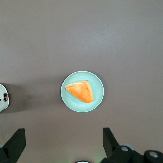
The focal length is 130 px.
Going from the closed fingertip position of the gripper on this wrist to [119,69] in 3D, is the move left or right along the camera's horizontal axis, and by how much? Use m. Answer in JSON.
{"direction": "right", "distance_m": 0.193}

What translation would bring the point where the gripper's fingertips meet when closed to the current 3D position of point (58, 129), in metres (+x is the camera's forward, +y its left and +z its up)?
(0.514, 0.099, -0.197)

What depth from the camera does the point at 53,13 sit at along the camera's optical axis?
56.7 centimetres

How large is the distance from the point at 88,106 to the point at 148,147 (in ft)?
1.296

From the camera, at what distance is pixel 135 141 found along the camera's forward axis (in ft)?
2.271

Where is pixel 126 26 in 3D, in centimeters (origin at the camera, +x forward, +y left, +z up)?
(58.7, -19.8, 24.4)

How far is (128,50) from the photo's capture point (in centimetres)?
60.7

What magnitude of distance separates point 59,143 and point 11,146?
2.109ft

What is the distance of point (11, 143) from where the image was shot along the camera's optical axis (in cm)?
10.5

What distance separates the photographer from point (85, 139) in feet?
2.238

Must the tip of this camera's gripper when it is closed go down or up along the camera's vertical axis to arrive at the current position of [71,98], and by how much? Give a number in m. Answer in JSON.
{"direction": "down", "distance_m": 0.029}

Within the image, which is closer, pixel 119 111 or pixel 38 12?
pixel 38 12

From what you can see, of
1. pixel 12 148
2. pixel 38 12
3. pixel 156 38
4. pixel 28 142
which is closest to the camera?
pixel 12 148

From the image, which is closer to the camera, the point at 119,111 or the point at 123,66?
the point at 123,66

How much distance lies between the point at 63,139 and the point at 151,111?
46.9 centimetres

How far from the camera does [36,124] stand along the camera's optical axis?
0.659m

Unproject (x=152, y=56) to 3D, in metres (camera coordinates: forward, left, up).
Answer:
(0.615, -0.324, 0.116)

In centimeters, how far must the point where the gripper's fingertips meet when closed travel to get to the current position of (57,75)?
48.0

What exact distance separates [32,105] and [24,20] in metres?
0.403

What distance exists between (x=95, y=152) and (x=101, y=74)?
1.375 feet

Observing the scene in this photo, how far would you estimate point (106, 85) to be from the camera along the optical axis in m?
0.633

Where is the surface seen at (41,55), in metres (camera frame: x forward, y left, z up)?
(0.598, 0.186, 0.121)

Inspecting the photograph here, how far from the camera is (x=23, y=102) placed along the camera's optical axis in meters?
0.636

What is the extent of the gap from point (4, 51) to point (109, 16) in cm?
50.4

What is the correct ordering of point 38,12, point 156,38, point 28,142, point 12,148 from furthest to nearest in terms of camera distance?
point 28,142 > point 156,38 > point 38,12 > point 12,148

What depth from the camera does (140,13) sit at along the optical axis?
57.9cm
